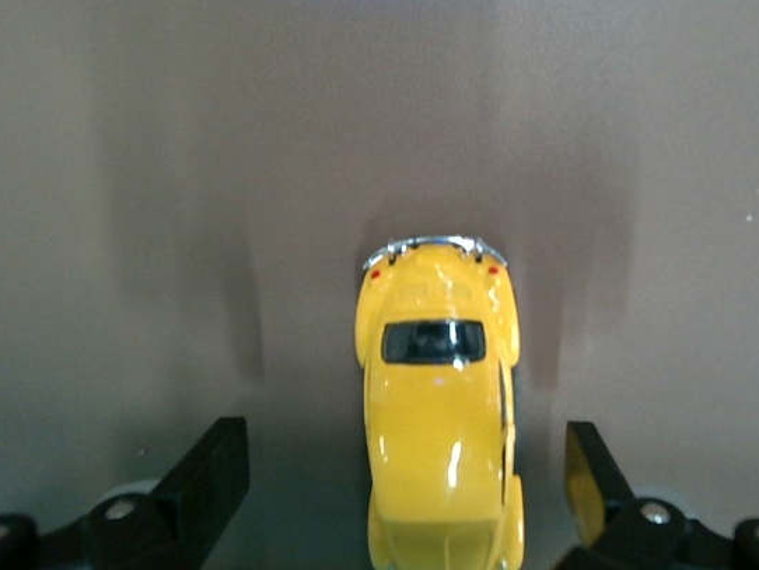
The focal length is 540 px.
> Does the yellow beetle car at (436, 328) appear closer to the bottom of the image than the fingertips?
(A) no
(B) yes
A
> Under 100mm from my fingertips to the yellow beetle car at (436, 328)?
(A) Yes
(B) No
A
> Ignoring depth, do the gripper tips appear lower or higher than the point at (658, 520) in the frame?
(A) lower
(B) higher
B
